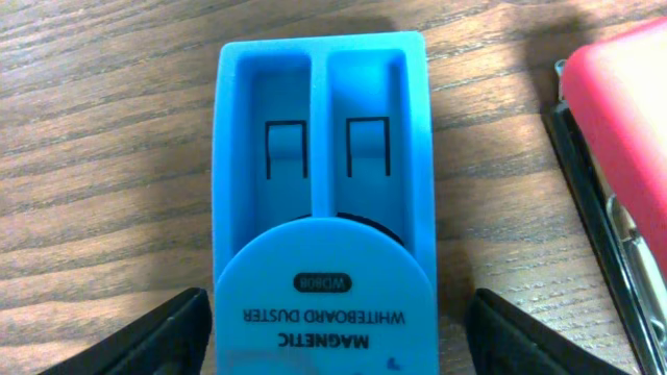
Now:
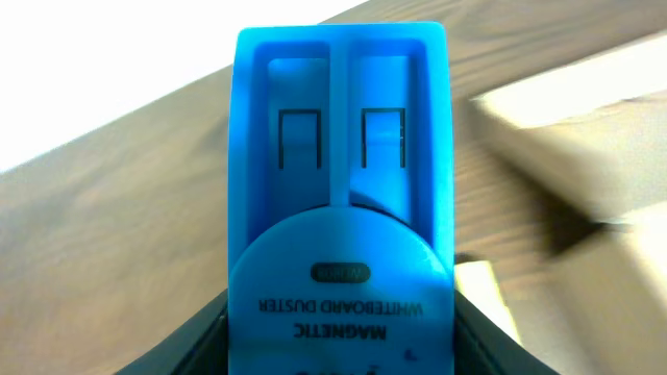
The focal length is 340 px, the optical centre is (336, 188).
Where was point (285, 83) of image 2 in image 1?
moved
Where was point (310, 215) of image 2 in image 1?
moved
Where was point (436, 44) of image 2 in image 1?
moved
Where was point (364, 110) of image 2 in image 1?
moved
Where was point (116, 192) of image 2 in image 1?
out of view
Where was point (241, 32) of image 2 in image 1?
moved
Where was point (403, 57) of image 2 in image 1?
moved
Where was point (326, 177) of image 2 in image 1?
moved
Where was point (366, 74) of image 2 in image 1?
moved
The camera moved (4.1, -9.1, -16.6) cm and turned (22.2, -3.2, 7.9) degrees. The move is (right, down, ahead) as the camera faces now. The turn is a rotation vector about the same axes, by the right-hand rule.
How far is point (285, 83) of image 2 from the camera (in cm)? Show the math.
Same point in image 1: it moved, so can't triangulate
Depth ~ 8.4 cm
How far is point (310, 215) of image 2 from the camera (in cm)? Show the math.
Same point in image 1: it moved, so can't triangulate
Depth ~ 7.2 cm
